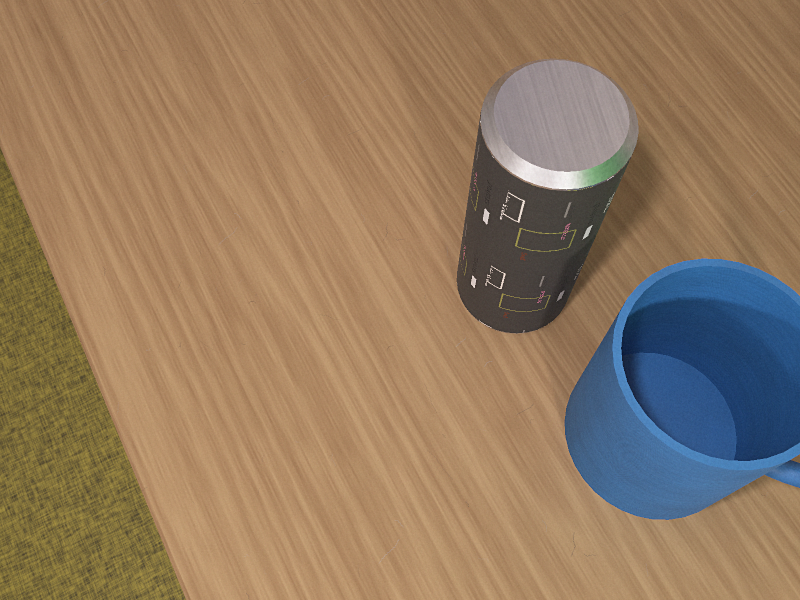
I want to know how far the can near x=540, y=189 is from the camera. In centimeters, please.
28.1 centimeters.
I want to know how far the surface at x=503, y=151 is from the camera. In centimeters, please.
28.1 centimeters.
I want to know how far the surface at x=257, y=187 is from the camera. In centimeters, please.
42.9 centimeters.
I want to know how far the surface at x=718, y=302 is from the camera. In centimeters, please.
33.3 centimeters.
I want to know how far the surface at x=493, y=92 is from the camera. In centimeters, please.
29.1 centimeters.
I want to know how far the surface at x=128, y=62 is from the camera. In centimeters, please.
46.1 centimeters.
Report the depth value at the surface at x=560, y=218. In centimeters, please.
29.6 centimeters.
